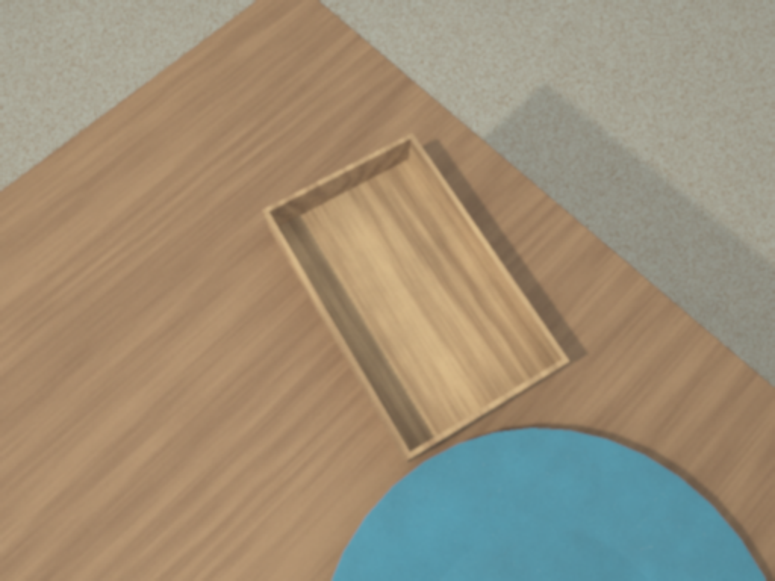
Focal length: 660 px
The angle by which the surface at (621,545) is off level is 15°.
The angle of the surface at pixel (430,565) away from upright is 73°.
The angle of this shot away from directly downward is 19°.
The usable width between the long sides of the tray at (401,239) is 0.11 m.
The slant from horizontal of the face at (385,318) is 0°.
